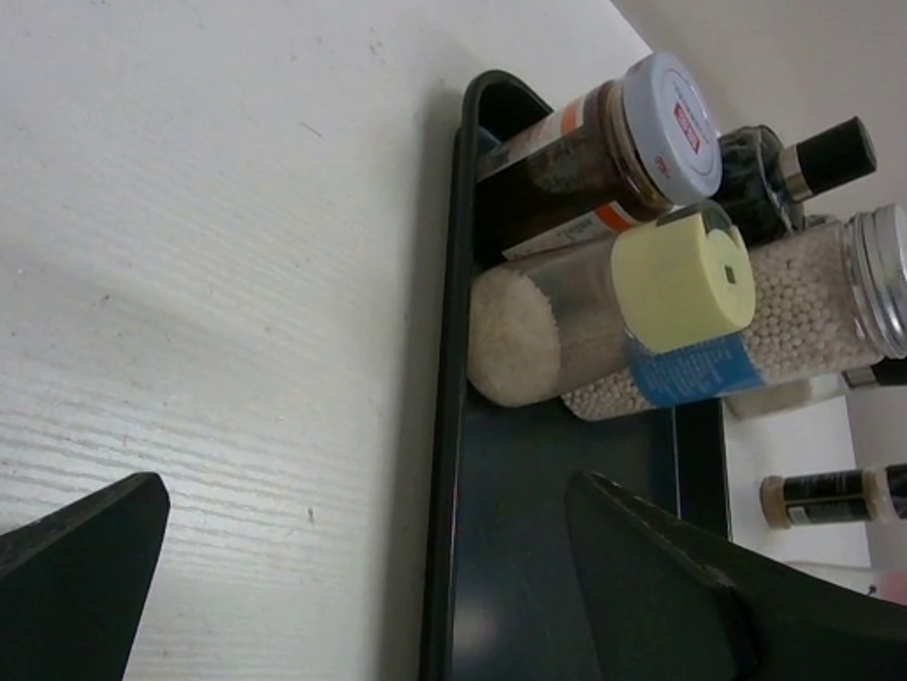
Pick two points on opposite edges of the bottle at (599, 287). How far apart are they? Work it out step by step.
Actual size ≈ 5.0 cm
Edge pixels: (586, 243), (623, 366)
Size in pixels = √((623 − 586)² + (366 − 243)²) = 128 px
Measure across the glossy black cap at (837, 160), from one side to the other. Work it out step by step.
Actual size ≈ 2.4 cm
Edge pixels: (824, 131), (848, 182)
Size in pixels = √((848 − 824)² + (182 − 131)²) = 56 px
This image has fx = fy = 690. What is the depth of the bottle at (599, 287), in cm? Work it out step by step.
Distance from the camera = focal length × actual size / size in pixels = 690 × 5.0 / 128 = 27.0 cm
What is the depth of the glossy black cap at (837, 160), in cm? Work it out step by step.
Distance from the camera = focal length × actual size / size in pixels = 690 × 2.4 / 56 = 29.6 cm
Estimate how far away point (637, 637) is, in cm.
10.7
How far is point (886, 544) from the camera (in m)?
0.71
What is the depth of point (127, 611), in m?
0.13
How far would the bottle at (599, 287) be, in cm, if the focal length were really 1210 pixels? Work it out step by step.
Distance from the camera = focal length × actual size / size in pixels = 1210 × 5.0 / 128 = 47.3 cm
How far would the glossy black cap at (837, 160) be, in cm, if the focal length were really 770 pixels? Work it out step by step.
Distance from the camera = focal length × actual size / size in pixels = 770 × 2.4 / 56 = 33.0 cm
